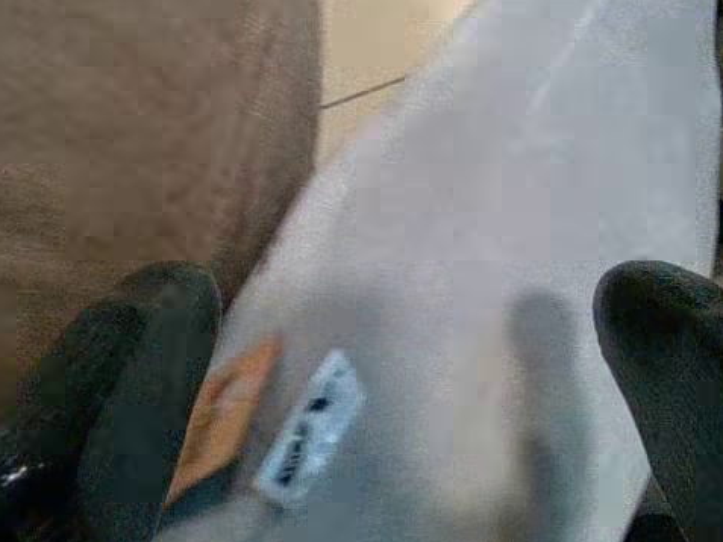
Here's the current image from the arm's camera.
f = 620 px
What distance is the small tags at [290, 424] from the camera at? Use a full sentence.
The small tags at [290, 424] has a depth from the camera of 112 mm.
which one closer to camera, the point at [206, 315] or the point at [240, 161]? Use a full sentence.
Between the point at [206, 315] and the point at [240, 161], the one closer to the camera is the point at [206, 315].
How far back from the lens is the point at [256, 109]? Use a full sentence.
Relative to the camera, the point at [256, 109] sits at a depth of 148 mm.
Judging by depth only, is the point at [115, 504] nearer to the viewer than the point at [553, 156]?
yes
